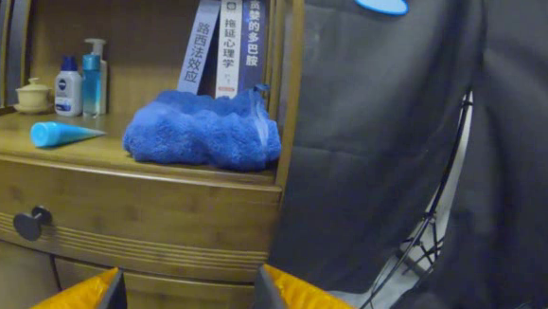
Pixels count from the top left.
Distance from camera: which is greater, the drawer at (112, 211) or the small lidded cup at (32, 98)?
The small lidded cup.
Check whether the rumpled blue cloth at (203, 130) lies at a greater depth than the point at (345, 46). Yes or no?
No.
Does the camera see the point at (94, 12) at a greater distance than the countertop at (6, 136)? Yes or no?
Yes.
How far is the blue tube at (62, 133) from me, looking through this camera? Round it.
About 32cm.
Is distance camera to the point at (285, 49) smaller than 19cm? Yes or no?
No.
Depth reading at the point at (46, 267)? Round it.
About 31cm.
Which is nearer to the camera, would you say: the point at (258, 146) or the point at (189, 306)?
The point at (258, 146).
